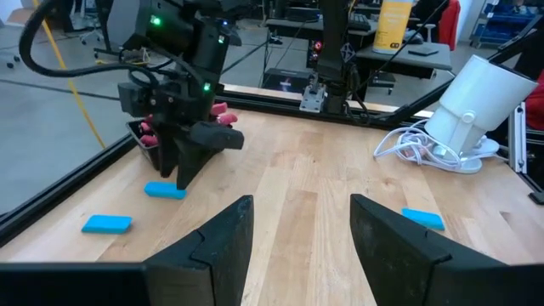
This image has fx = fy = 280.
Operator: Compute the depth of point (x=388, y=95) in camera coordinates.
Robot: ~322.0 cm.
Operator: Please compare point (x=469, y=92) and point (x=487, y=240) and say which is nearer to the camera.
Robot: Point (x=487, y=240).
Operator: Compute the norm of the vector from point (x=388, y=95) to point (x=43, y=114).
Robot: ~358.3 cm.
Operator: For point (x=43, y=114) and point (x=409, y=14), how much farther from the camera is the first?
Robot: ~155.2 cm.
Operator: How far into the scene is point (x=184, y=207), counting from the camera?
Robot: ~38.6 cm.
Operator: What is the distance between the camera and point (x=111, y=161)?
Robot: ~46.2 cm.
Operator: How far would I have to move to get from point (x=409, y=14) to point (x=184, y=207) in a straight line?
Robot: ~105.5 cm.
